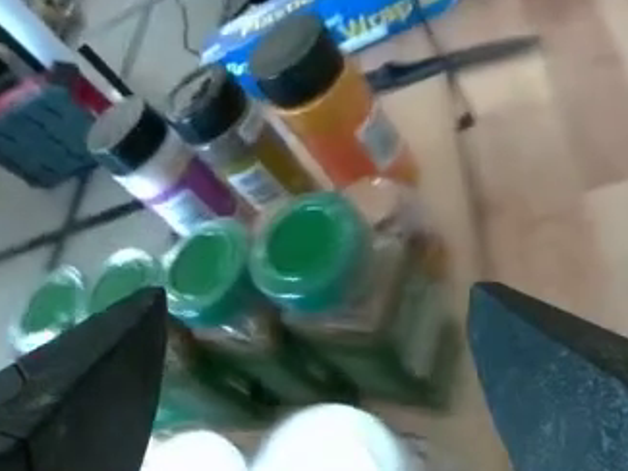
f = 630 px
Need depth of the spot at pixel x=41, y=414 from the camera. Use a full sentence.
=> From the lens, the spot at pixel x=41, y=414 is about 6.1cm away.
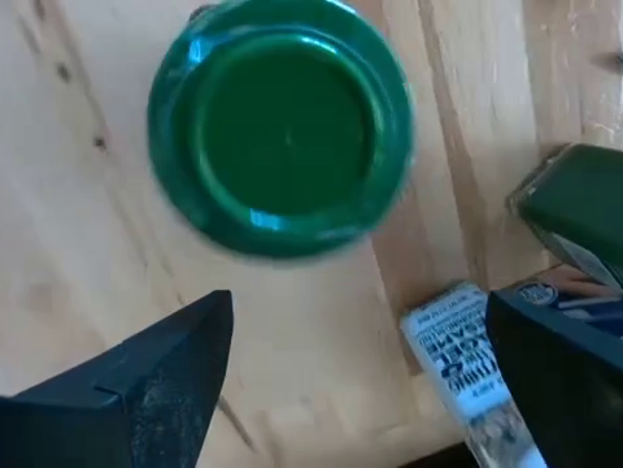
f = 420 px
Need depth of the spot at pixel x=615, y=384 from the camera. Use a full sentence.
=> From the lens, the spot at pixel x=615, y=384 is about 6.3cm away.
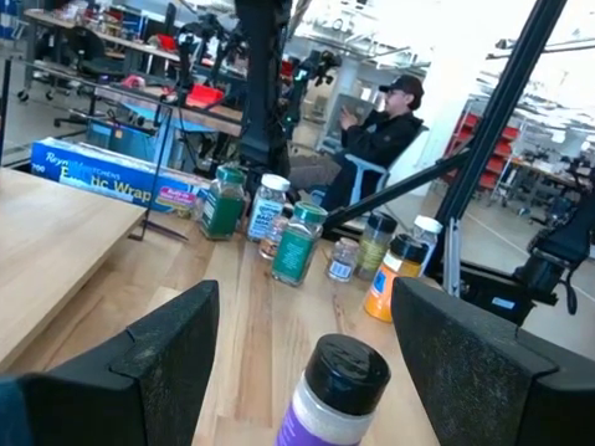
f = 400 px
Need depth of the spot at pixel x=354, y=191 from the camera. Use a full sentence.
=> From the lens, the spot at pixel x=354, y=191 is about 230.5cm away.
